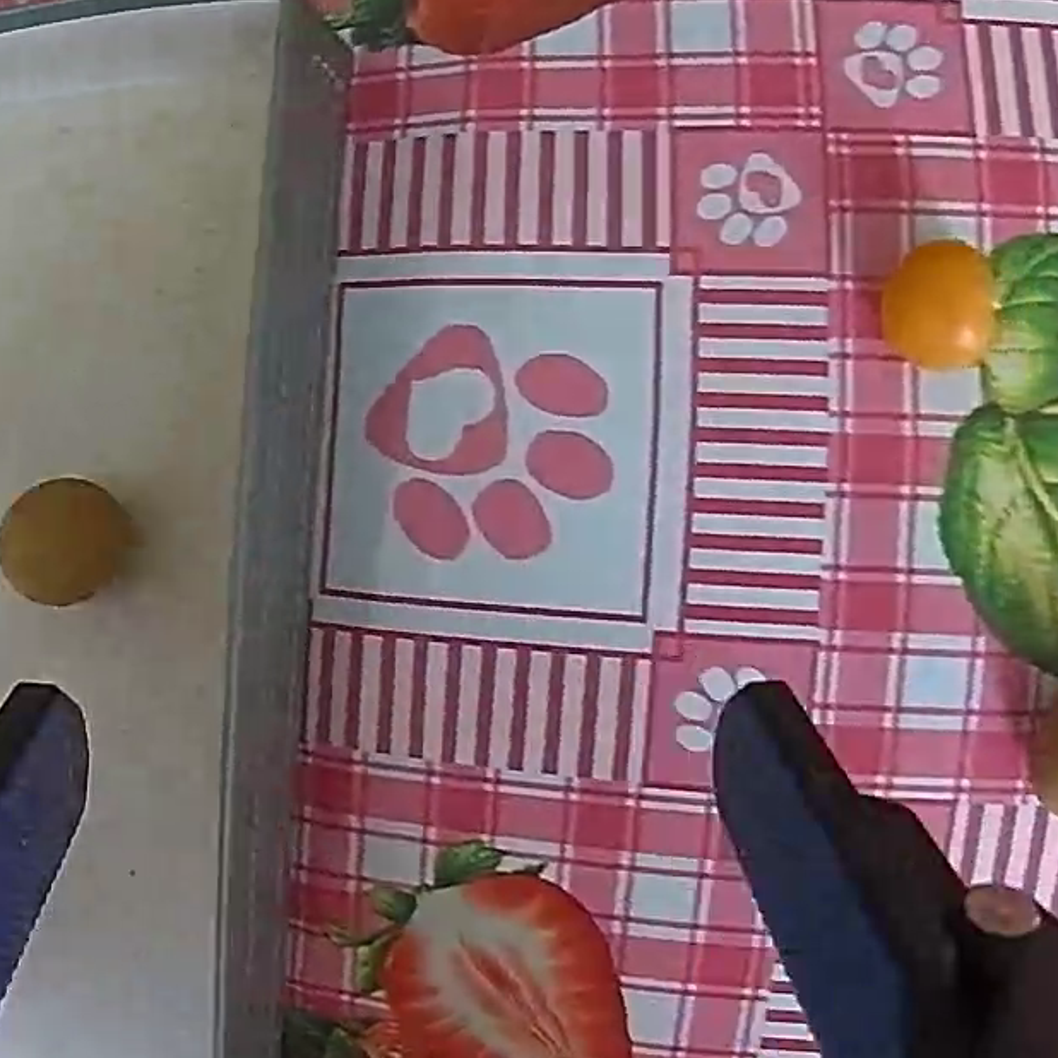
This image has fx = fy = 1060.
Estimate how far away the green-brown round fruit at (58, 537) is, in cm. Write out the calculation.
Physical size ~ 2.4 cm
Edge pixels: (24, 494), (100, 589)
Size in the image = sqrt((100 - 24)**2 + (589 - 494)**2) = 122 px
Depth = focal length * physical size / size in the image = 1060 * 2.4 / 122 = 20.9 cm
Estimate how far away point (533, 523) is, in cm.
19.1
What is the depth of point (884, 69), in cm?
17.4
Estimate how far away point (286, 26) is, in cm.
17.9
